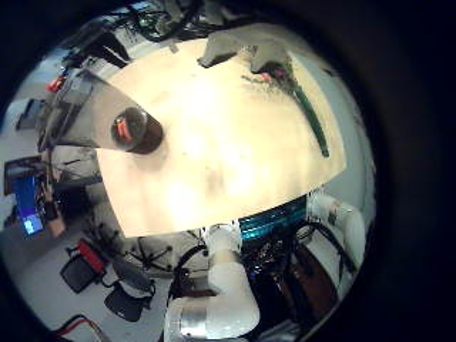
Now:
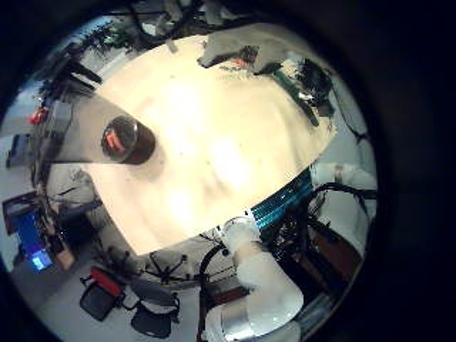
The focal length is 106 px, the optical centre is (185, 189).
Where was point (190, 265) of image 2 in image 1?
[173, 257]
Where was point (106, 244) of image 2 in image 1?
[98, 220]
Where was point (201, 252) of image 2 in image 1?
[185, 248]
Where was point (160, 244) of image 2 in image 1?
[148, 231]
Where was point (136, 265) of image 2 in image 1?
[122, 246]
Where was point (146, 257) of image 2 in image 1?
[133, 240]
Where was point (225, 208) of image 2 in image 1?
[217, 212]
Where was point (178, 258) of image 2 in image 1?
[164, 248]
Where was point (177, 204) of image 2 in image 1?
[171, 198]
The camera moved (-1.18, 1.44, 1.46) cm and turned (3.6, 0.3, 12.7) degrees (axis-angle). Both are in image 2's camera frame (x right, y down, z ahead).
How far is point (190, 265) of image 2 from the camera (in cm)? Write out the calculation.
In image 1: (173, 257)
Lens distortion: too large to triangulate
Depth ~ 129.0 cm
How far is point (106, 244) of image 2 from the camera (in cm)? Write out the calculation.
In image 1: (98, 220)
Lens distortion: too large to triangulate
Depth ~ 140.3 cm
